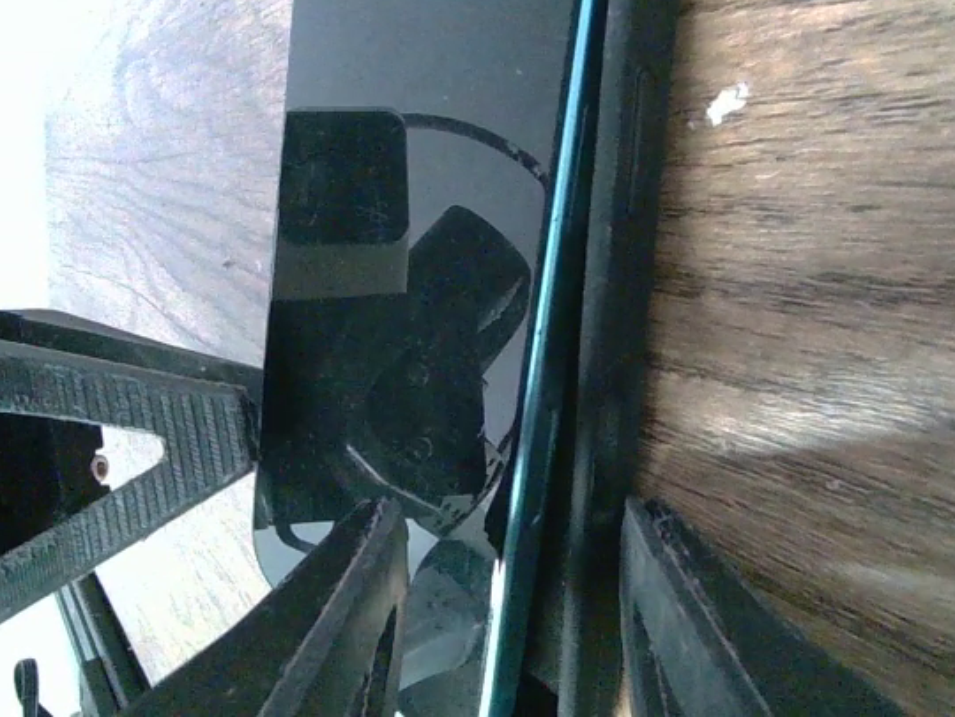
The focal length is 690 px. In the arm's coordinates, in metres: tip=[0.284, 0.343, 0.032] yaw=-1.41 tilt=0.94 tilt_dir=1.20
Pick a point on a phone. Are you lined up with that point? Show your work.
Phone: pixel (460, 16)
Going straight down, the gripper lands at: (558, 527)
Error right in the image ≈ -0.019 m
Error up in the image ≈ 0.079 m
Image right, in the arm's axes = (cos(yaw), sin(yaw)) = (cos(-1.41), sin(-1.41)) = (0.160, -0.987)
Image up, in the arm's axes = (-sin(yaw), cos(yaw)) = (0.987, 0.160)
Move = error right · image right + error up · image up = -0.019 · (0.160, -0.987) + 0.079 · (0.987, 0.160) = (0.075, 0.031) m
Goal = tip + move = (0.284, 0.343) + (0.075, 0.031) = (0.359, 0.374) m
Length of the move = √(0.075² + 0.031²) = 0.081 m
Lined up (within 0.02 m)? 0.081 ≥ 0.02, so no
